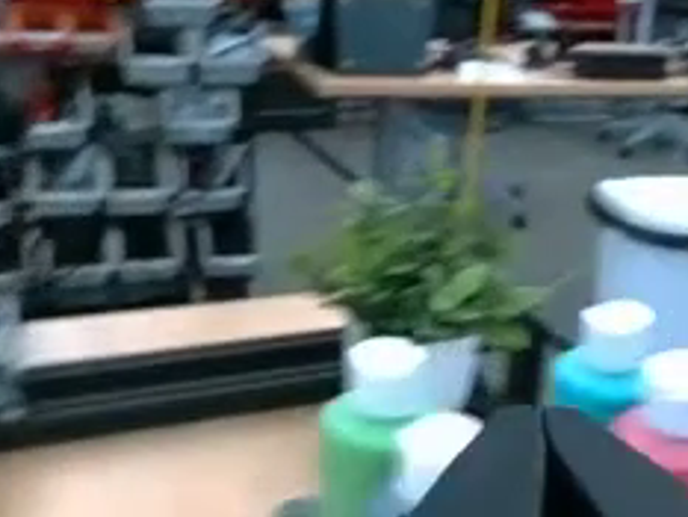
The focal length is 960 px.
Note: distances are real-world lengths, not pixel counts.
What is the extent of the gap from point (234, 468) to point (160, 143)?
1.755 metres

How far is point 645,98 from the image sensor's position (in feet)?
8.047

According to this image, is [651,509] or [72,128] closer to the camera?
[651,509]

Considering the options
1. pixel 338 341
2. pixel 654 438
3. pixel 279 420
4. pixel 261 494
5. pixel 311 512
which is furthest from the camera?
pixel 338 341

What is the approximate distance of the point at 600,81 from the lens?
2.402 m

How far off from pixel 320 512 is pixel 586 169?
4.144 m

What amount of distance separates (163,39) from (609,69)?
44.08 inches

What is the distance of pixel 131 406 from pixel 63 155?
63.85 inches

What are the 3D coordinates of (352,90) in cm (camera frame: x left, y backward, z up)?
(-2.5, -218.1, 37.9)

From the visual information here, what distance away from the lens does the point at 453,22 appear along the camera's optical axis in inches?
96.67

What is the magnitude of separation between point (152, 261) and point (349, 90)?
60.5cm

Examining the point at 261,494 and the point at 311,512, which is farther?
the point at 261,494

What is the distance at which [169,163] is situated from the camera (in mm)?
2275

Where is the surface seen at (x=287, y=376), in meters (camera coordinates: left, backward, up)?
(0.037, -0.664, -0.082)

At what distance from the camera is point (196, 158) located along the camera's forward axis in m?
2.287

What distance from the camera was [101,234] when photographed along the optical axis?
2.240 m

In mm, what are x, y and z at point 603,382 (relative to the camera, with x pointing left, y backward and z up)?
(-112, -402, -54)

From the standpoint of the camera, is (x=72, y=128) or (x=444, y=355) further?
(x=72, y=128)

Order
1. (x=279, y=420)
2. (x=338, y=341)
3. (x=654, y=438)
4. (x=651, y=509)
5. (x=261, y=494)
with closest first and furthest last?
(x=651, y=509) → (x=654, y=438) → (x=261, y=494) → (x=279, y=420) → (x=338, y=341)

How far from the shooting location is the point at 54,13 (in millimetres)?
2108

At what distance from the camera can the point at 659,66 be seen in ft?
8.165

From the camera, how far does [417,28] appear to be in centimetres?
226.1

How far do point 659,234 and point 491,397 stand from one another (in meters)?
1.371
